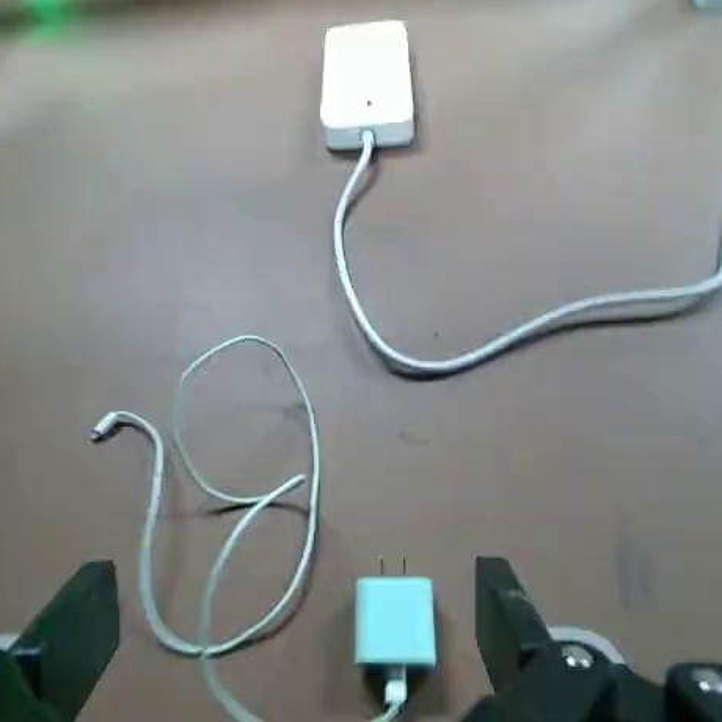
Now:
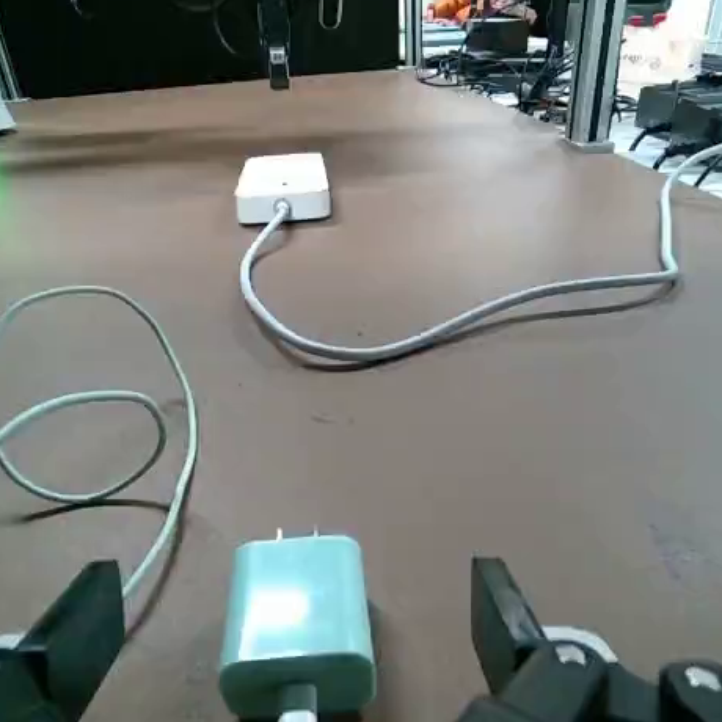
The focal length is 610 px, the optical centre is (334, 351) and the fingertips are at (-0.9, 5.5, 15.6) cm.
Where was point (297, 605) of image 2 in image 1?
[394, 627]
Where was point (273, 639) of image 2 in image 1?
[381, 649]
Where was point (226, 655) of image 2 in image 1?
[357, 655]
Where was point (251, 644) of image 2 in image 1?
[370, 651]
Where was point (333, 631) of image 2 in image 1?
[415, 645]
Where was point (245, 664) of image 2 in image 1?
[367, 662]
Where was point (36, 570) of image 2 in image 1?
[234, 558]
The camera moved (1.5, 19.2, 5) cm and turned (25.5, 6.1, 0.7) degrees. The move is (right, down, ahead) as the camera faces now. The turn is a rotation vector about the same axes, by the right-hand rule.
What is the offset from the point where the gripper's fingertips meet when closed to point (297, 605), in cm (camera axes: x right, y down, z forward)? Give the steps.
In image 1: (394, 627)
Lens distortion: small
Corrected for the turn = (394, 627) rotated by (-25.5, -6.1, -0.7) degrees = (346, 1069)
Shift in y = 1069 - 605 = 464 px
Pixels from centre = 1069 - 351 = 718 px
Depth = (focal length * move down - pixels from centre * move ahead) / shift = (610 * 19.2 - 718 * 5) / 464 = (11712 - 3590) / 464 = 8122 / 464 = 17.5 cm
Right of the camera = (x - centre x) * depth / focal length = (297 - 334) * 17.5 / 610 = -1.1 cm
Down from the camera = (y - centre y) * depth / focal length = (605 - 351) * 17.5 / 610 = 7.3 cm
Offset = (right, down, depth) - fingertips = (-1.1, 7.3, 17.5) - (-0.9, 5.5, 15.6) = (-0.2, 1.8, 1.9) cm
Is that point where the fingertips would close? no
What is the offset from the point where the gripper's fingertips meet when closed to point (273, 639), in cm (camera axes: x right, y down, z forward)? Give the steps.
In image 1: (381, 649)
Lens distortion: small
Corrected for the turn = (381, 649) rotated by (-25.5, -6.1, -0.7) degrees = (328, 1116)
Shift in y = 1116 - 639 = 477 px
Pixels from centre = 1116 - 351 = 765 px
Depth = (focal length * move down - pixels from centre * move ahead) / shift = (610 * 19.2 - 765 * 5) / 477 = (11712 - 3825) / 477 = 7887 / 477 = 16.5 cm
Right of the camera = (x - centre x) * depth / focal length = (273 - 334) * 16.5 / 610 = -1.6 cm
Down from the camera = (y - centre y) * depth / focal length = (639 - 351) * 16.5 / 610 = 7.8 cm
Offset = (right, down, depth) - fingertips = (-1.6, 7.8, 16.5) - (-0.9, 5.5, 15.6) = (-0.7, 2.3, 0.9) cm
Is that point where the fingertips would close? no
